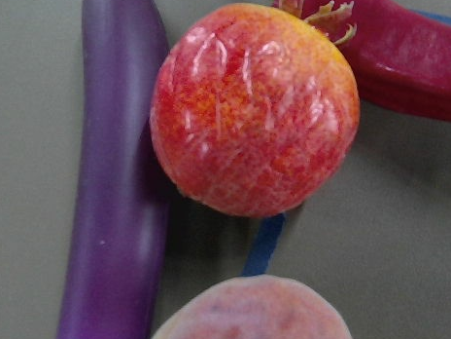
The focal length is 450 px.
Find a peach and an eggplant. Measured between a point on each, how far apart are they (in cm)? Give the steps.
Peach: pixel (211, 326), depth ≈ 13.2 cm
Eggplant: pixel (124, 192), depth ≈ 17.8 cm
Gap in the image plane ≈ 5.0 cm
Depth gap = 17.8 - 13.2 = 4.6 cm
Total distance = √(gap in the image plane² + depth gap²) = √(5.0² + 4.6²) = 6.8 cm
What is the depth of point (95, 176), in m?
0.183
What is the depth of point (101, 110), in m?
0.193
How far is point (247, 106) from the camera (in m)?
0.138
